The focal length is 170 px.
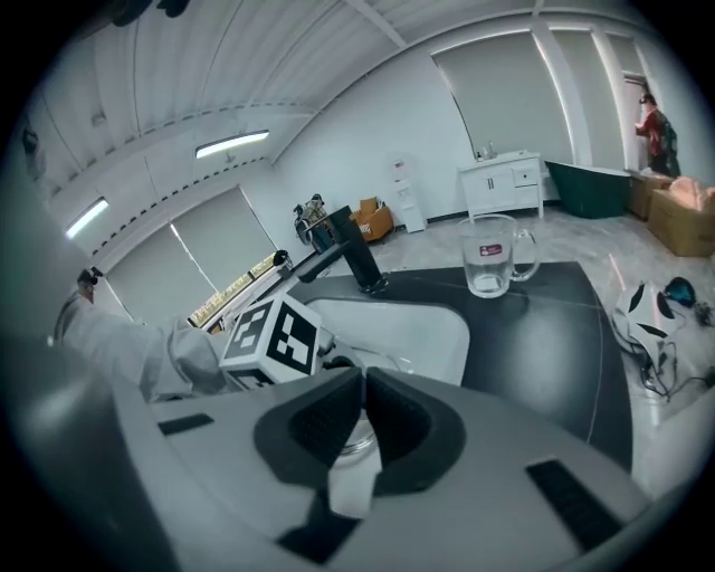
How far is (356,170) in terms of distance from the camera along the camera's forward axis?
8.882 ft

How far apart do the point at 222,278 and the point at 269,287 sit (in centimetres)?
107.5

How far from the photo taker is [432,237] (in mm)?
2252

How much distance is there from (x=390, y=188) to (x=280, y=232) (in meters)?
2.82

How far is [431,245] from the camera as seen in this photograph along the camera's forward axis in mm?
2085

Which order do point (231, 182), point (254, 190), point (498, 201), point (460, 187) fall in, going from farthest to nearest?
point (254, 190), point (231, 182), point (460, 187), point (498, 201)

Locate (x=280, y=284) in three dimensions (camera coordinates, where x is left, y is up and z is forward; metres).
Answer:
(2.007, 0.028, 3.751)

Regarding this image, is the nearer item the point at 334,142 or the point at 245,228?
the point at 334,142

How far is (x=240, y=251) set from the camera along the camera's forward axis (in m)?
3.25

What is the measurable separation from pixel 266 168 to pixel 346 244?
4782 mm

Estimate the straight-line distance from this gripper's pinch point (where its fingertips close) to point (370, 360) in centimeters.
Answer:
31.5

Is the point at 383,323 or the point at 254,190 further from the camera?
the point at 254,190

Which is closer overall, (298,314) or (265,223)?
(298,314)

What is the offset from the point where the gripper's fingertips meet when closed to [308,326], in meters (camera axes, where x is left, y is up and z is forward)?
(0.050, 0.011, 0.057)

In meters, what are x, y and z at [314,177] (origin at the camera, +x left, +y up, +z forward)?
(1.099, 2.337, 3.182)

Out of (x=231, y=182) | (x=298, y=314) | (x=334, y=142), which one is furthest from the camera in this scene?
(x=231, y=182)

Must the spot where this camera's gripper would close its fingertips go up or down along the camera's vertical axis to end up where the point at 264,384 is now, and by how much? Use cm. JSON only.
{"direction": "down", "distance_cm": 2.8}

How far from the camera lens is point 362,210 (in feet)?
10.03

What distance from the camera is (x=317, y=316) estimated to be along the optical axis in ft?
0.60

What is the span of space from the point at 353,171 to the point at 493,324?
3.37 metres

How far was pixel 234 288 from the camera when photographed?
3.20 meters

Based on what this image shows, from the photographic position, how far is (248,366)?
104mm

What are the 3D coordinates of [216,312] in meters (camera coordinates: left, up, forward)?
(3.215, -0.576, 2.908)

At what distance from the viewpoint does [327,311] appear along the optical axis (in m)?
0.46

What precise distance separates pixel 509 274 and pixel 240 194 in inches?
184.97

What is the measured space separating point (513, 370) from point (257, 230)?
14.780ft

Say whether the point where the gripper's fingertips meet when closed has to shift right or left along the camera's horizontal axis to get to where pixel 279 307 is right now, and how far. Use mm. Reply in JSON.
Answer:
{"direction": "left", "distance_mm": 68}
